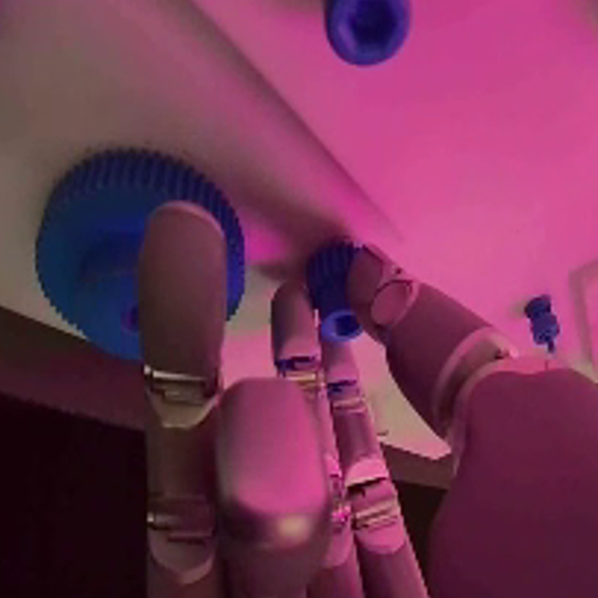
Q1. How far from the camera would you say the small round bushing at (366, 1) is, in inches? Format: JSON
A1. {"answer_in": 2.2}

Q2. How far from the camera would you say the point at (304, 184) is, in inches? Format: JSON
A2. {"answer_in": 4.4}

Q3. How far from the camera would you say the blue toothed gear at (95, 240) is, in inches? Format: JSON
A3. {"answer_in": 3.9}

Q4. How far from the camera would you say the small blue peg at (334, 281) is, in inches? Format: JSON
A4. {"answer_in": 4.9}

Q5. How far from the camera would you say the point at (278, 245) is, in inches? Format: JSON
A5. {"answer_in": 5.1}

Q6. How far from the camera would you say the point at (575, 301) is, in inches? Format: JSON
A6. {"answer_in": 6.4}

